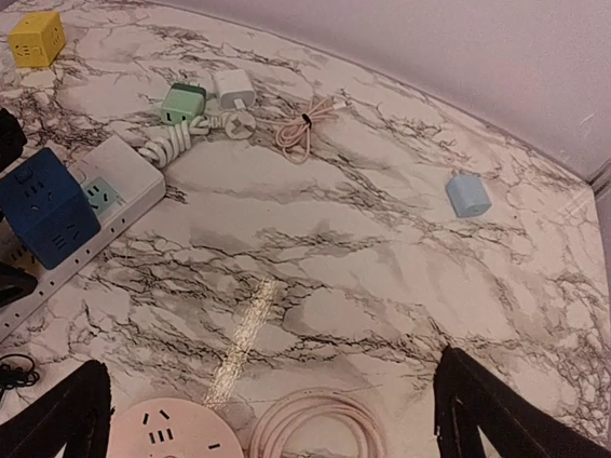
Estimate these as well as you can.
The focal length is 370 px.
> For the gripper to line itself up with the blue cube socket at 43,204, does it need to move left or right?
left
> Looking at this image, would you say the white power strip at 123,185 sits more than 100mm from the gripper's fingertips in a direct line?
yes
